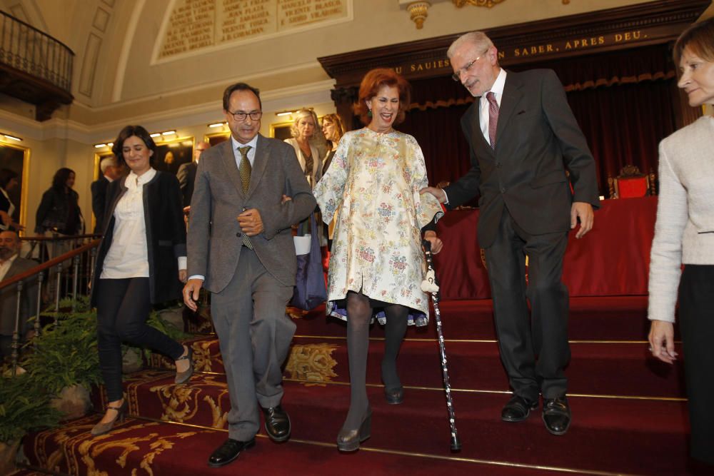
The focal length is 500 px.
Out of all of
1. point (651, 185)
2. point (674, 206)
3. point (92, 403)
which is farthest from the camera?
point (651, 185)

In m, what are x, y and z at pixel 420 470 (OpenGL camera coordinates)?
(0.28, -1.05, -2.24)

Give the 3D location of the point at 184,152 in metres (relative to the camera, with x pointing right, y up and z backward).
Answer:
(-3.49, 1.74, -10.09)

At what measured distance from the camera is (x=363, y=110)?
9.16ft

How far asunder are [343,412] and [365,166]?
131cm

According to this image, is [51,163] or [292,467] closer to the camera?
[292,467]

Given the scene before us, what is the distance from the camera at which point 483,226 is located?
8.13 feet

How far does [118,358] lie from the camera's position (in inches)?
123

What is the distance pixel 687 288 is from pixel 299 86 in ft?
28.3

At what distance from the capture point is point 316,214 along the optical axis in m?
4.98

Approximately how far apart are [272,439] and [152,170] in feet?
6.42

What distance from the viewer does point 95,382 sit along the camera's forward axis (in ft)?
12.0

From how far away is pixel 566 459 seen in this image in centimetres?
216

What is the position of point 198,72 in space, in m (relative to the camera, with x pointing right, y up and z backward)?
(-3.24, 3.38, -10.17)

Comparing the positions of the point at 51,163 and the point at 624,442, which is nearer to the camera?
the point at 624,442

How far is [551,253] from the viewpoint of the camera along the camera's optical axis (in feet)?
7.34

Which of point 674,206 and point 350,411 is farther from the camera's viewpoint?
point 350,411

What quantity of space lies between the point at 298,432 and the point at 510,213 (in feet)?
5.40

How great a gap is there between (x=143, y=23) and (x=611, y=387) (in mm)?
11402

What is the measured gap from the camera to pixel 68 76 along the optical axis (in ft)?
34.7

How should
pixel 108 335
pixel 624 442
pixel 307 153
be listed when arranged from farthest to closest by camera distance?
pixel 307 153 > pixel 108 335 > pixel 624 442

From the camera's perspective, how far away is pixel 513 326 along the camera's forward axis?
7.76 feet

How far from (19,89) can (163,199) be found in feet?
29.2
